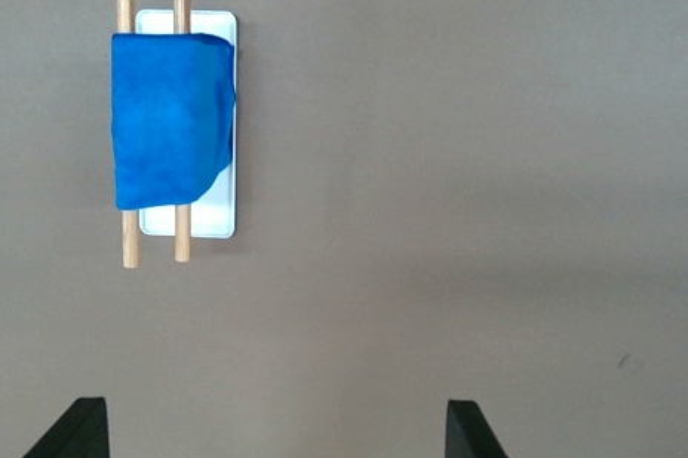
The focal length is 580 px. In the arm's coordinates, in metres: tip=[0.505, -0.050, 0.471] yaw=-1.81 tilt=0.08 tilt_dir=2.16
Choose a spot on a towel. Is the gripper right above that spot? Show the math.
Towel: pixel (171, 79)
Spot straight below the gripper: (328, 209)
Gap right in the image ≈ -0.129 m
Gap up in the image ≈ 0.134 m
Image right, in the arm's axes = (cos(yaw), sin(yaw)) = (cos(-1.81), sin(-1.81)) = (-0.237, -0.972)
Image up, in the arm's axes = (-sin(yaw), cos(yaw)) = (0.972, -0.237)
Move = gap right × image right + gap up × image up = -0.129 × (-0.237, -0.972) + 0.134 × (0.972, -0.237) = (0.161, 0.094) m
Target = tip + move = (0.505, -0.050) + (0.161, 0.094) = (0.666, 0.044) m
Distance to move = √(0.161² + 0.094²) = 0.186 m
Lined up (within 0.02 m)? 0.186 ≥ 0.02, so no
